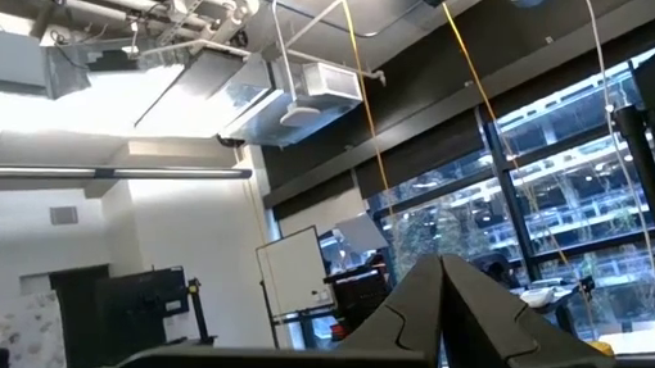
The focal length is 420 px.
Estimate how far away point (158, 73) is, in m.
3.011
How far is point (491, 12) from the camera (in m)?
3.358
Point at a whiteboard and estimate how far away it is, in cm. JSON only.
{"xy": [290, 260], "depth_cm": 442.3}
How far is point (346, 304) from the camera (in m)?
2.616
